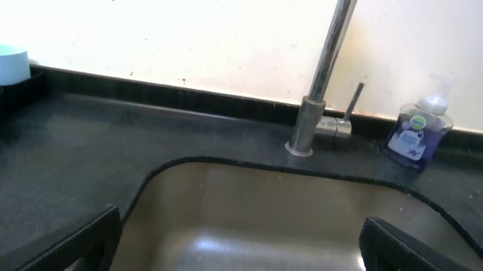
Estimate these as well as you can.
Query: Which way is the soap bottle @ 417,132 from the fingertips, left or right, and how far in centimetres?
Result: Compared with the fingertips, the soap bottle @ 417,132 sits off to the side by 29.4 cm right.
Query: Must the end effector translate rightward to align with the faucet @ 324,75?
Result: yes
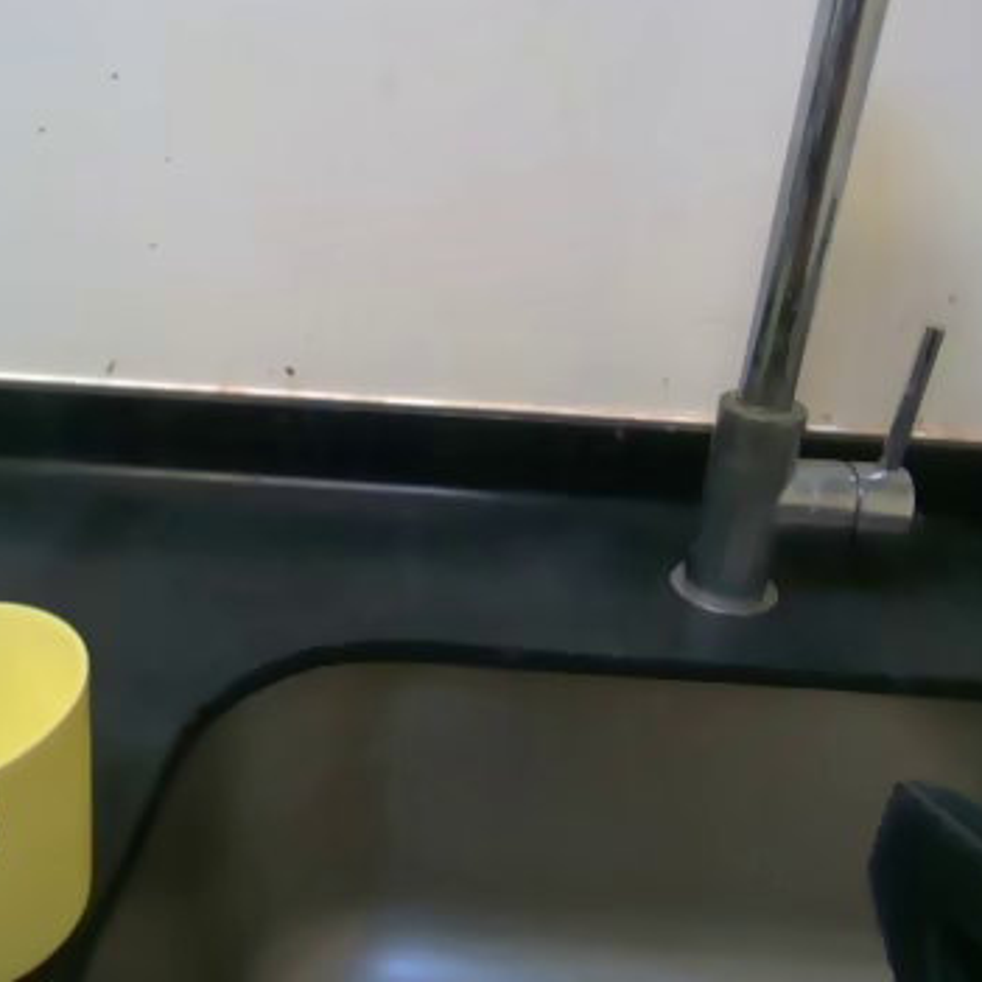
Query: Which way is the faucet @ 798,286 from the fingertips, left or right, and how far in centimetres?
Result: Compared with the fingertips, the faucet @ 798,286 sits off to the side by 14.0 cm right.
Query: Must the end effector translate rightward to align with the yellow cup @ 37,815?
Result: no
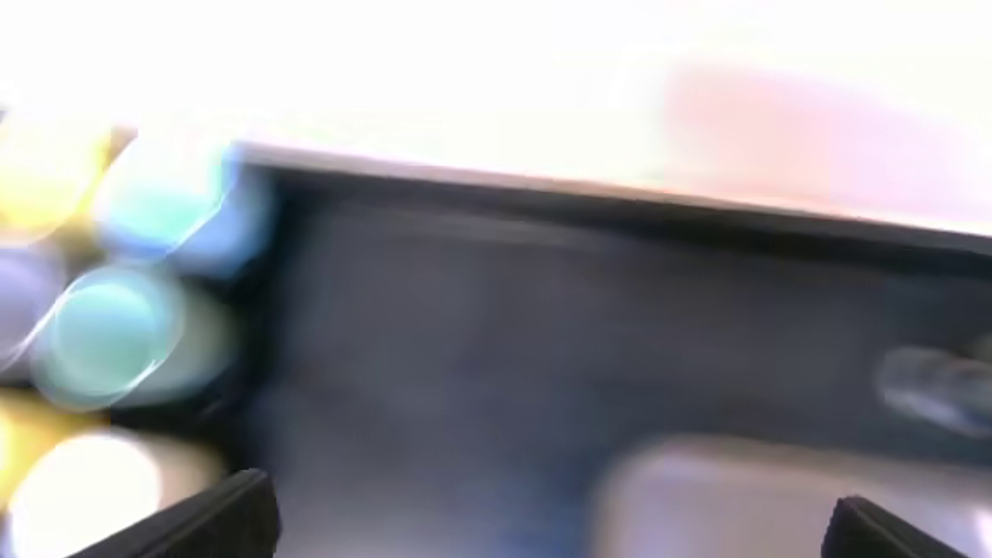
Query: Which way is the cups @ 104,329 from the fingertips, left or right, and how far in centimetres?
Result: Compared with the fingertips, the cups @ 104,329 sits off to the side by 26.4 cm left.
